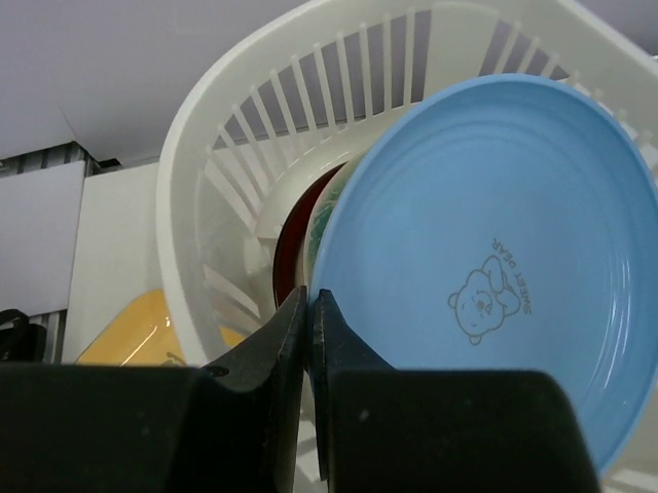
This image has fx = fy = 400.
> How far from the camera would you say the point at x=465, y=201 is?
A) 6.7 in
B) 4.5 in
A) 6.7 in
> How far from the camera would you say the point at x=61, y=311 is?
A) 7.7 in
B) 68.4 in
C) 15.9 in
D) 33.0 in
C) 15.9 in
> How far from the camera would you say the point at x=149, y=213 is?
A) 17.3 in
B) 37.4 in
A) 17.3 in
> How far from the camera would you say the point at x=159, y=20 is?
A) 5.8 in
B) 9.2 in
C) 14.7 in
C) 14.7 in
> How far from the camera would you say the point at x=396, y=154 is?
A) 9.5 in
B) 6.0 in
B) 6.0 in
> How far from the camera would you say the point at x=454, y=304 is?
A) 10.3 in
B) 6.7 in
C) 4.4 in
B) 6.7 in
